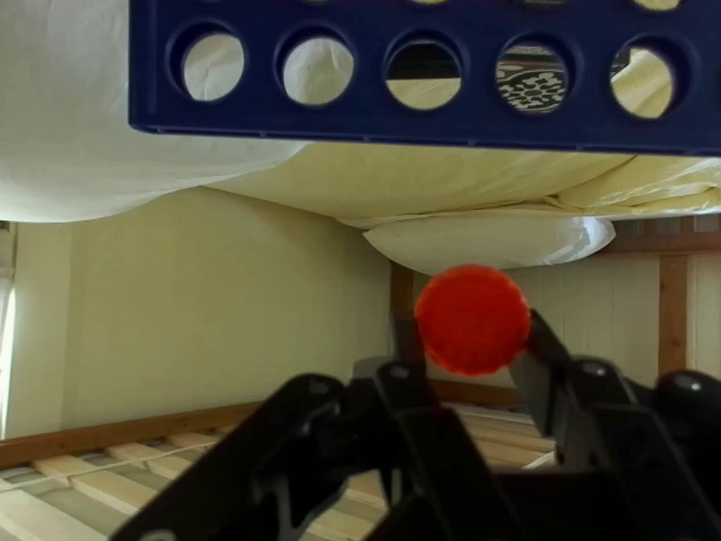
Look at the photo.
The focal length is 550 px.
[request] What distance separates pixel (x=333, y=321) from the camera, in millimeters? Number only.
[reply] 1935
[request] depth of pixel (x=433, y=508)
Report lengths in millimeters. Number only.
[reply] 77
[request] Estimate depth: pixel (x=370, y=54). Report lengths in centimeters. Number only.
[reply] 17
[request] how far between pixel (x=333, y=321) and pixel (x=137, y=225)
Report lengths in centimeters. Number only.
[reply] 77
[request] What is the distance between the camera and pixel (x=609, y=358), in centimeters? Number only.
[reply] 166
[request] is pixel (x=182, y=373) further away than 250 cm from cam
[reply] no
